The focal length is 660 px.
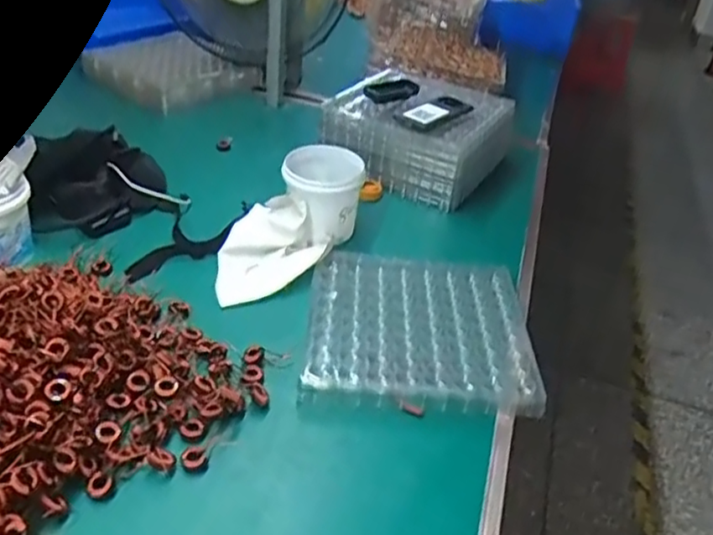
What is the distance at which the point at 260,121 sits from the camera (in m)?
1.361

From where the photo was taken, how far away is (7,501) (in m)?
0.588

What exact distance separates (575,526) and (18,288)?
1263 mm

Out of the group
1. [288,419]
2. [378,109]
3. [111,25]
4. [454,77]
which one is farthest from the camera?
[111,25]

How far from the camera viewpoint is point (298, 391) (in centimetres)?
75.5

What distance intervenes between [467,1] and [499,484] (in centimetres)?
119.0

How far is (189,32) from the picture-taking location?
1.430 meters

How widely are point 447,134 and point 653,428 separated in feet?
3.611

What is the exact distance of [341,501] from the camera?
66.5 cm

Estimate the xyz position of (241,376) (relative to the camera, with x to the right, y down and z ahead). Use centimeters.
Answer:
(-13.5, 12.8, 76.6)

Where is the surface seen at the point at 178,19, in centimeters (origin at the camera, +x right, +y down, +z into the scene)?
(-38.9, -54.2, 143.4)

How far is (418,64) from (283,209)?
584 mm

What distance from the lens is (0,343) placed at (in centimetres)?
65.1

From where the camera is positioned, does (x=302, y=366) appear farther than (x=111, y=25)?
No

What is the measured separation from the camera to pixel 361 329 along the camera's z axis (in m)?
0.843

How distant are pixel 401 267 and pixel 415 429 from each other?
285 millimetres

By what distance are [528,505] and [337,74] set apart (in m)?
1.116

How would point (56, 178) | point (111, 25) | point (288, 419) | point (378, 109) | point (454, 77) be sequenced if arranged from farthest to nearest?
point (111, 25) → point (454, 77) → point (378, 109) → point (56, 178) → point (288, 419)

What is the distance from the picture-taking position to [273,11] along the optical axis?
1289 millimetres

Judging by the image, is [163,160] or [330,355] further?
[163,160]

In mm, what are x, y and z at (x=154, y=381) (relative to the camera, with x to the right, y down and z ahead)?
(-223, 126, 726)

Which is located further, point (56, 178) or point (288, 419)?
point (56, 178)

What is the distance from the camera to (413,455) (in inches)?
28.25
